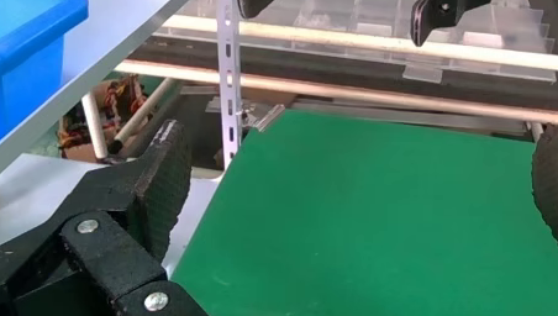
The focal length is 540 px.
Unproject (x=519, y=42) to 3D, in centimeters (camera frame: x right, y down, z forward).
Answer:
(44.2, -21.1, 93.4)

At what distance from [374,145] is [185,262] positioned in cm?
30.9

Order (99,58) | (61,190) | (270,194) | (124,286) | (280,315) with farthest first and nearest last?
(61,190), (270,194), (280,315), (99,58), (124,286)

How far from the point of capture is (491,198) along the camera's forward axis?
66.5cm

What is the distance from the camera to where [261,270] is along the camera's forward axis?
0.585m

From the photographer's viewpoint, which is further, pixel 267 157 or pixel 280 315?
pixel 267 157

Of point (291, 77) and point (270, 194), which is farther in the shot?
point (291, 77)

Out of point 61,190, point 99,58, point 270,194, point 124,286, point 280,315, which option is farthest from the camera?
point 61,190

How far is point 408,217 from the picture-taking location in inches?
25.20

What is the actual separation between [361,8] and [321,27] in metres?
0.143

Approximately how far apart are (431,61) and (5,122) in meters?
0.775

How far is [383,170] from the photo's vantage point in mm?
708

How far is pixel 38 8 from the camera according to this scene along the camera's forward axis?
0.352m

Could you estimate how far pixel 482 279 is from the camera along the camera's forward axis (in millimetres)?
566

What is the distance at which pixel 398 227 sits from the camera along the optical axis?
62.8 cm

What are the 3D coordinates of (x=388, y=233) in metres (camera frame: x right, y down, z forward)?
(0.127, 0.087, 0.622)

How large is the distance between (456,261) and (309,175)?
21.3 cm

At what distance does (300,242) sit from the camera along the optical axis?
0.614m

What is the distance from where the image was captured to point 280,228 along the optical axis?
630mm

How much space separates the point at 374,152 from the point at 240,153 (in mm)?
184

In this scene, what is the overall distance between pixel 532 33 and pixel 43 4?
0.892 meters

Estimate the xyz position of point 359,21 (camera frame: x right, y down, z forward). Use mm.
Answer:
(161, -270, 1037)

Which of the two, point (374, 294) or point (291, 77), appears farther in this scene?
point (291, 77)
